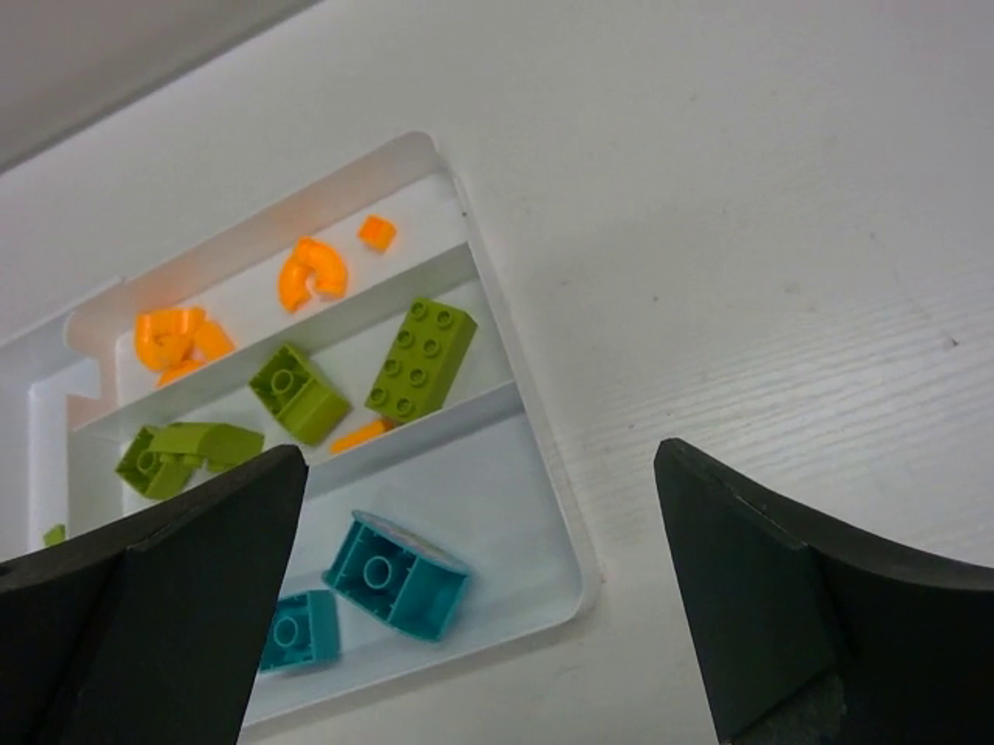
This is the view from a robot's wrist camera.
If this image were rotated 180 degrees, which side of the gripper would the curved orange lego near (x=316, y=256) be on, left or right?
right
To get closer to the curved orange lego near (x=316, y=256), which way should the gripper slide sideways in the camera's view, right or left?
left
